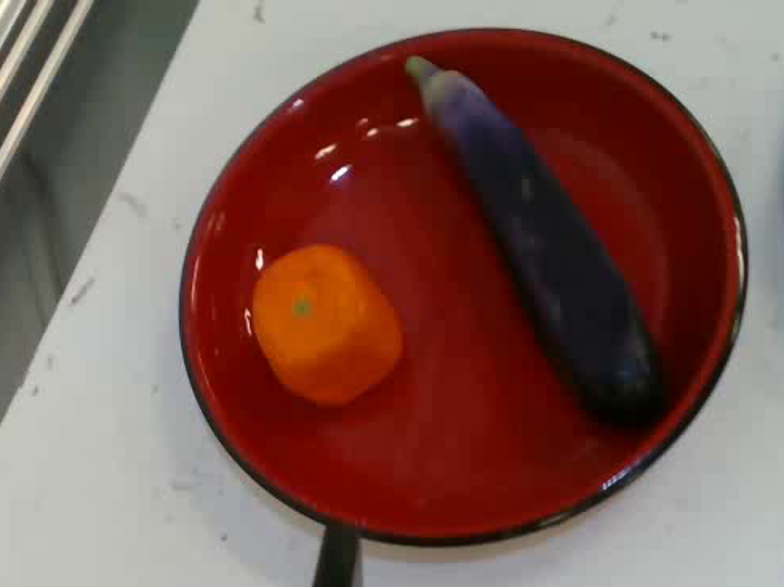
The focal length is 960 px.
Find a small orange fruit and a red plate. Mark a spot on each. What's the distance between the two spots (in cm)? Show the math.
Small orange fruit: at (325, 322), depth ~ 40.2 cm
Red plate: at (444, 464), depth ~ 42.0 cm
Difference in the image plane ~ 7.9 cm
Depth difference = 42.0 - 40.2 = 1.8 cm
Total distance = sqrt(difference in the image plane**2 + depth difference**2) = sqrt(7.9**2 + 1.8**2) = 8.1 cm
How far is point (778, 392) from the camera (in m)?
0.401
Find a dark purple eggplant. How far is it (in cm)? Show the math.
Location: (551, 264)
Opposite edges: (503, 254), (581, 214)
Size in the image = sqrt((581 - 503)**2 + (254 - 214)**2) = 88 px
Real size ~ 3.7 cm
Depth = focal length * real size / size in the image = 960 * 3.7 / 88 = 40.4 cm
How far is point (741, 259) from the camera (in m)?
0.391
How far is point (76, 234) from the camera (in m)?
0.789
